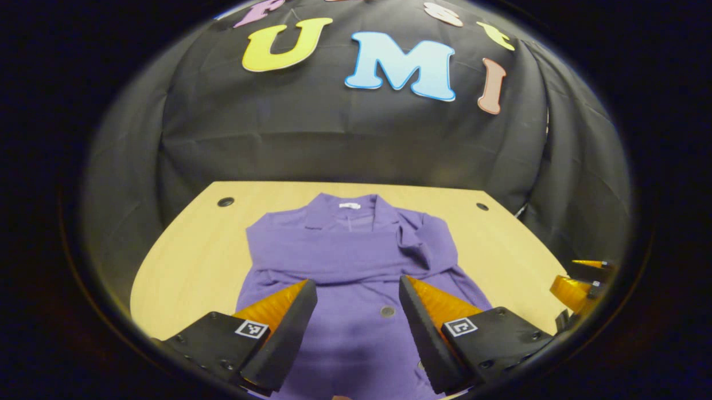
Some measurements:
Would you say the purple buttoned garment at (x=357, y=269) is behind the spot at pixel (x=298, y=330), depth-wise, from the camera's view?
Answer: yes
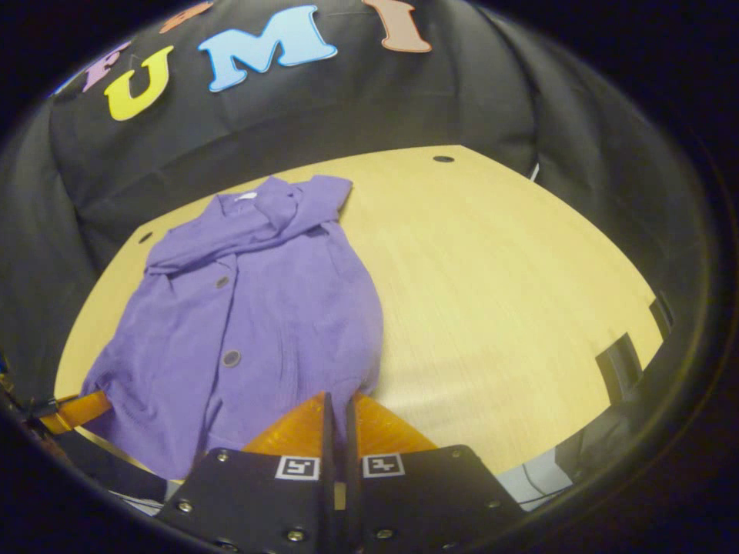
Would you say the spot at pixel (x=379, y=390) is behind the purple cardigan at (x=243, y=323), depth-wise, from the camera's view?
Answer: no
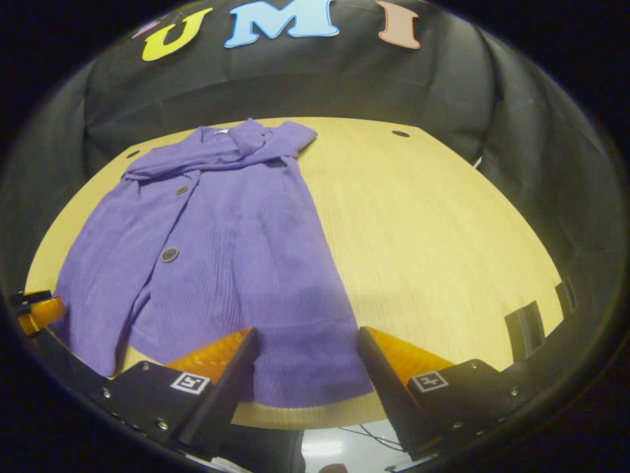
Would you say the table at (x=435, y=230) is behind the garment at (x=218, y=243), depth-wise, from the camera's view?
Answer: yes
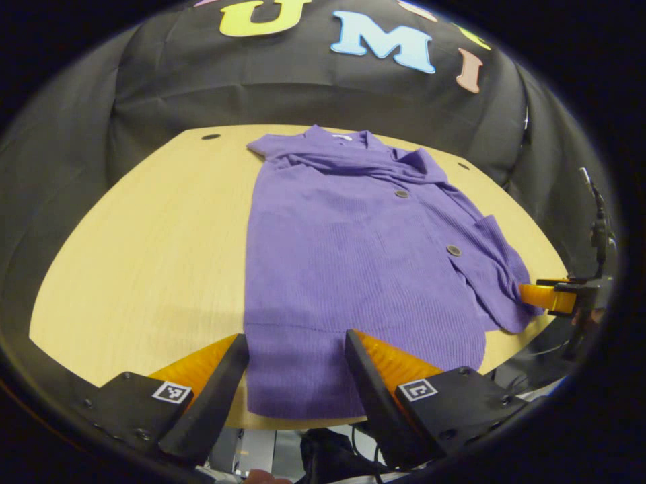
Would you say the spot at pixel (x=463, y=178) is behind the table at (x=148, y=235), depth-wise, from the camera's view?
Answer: yes
